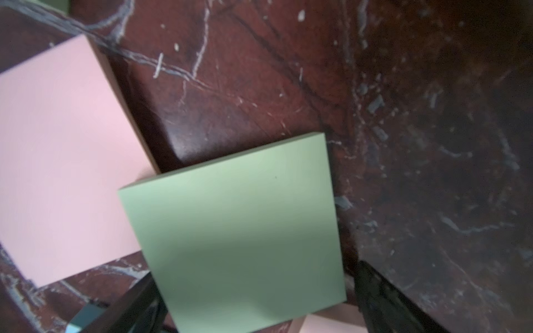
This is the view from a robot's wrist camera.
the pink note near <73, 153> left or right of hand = Left.
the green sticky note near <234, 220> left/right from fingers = 1.2 cm to the left.
